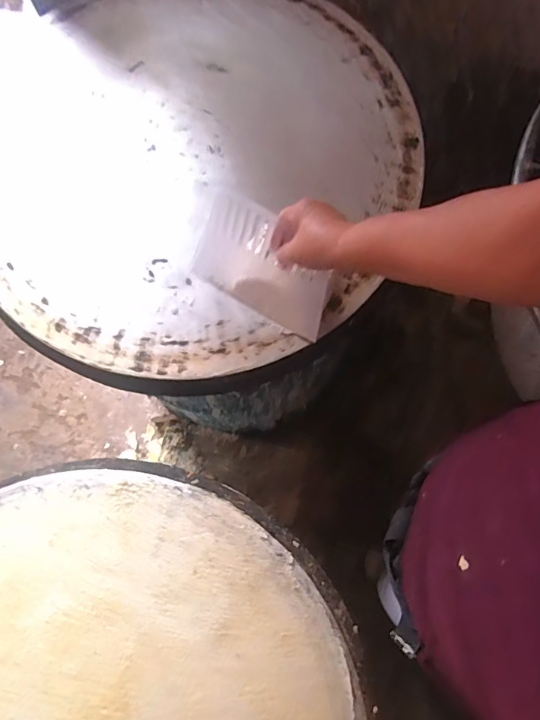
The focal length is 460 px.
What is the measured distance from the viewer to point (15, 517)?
53.6 cm

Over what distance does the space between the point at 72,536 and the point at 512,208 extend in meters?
0.544

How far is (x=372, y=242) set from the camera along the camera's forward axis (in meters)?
0.424

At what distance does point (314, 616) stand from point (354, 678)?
78 millimetres

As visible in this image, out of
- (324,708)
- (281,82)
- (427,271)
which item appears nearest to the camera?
(427,271)

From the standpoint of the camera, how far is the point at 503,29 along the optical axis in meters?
0.917

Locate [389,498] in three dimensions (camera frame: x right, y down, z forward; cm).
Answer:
(32.5, 38.2, 118.0)

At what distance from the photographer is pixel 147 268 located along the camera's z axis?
2.041 feet

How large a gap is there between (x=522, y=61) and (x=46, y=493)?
1129mm

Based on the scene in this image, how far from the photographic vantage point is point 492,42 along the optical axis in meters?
0.944

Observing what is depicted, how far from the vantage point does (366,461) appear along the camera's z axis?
1.220 m

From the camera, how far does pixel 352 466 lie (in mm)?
1203

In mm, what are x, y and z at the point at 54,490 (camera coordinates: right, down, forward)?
(-261, 162, 550)

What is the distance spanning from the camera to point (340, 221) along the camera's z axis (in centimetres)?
47.2

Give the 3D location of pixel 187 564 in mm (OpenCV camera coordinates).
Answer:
(-96, 242, 508)

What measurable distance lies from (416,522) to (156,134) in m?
0.609

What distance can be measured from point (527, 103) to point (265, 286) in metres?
0.838

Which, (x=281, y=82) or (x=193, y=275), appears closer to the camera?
(x=193, y=275)

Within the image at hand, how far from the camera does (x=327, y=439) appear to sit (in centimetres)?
121.4

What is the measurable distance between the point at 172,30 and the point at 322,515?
987 millimetres

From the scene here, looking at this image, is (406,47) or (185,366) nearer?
(185,366)

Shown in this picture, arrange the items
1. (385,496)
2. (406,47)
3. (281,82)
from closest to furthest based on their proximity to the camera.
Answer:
(281,82) < (406,47) < (385,496)

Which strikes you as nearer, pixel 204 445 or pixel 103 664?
pixel 103 664
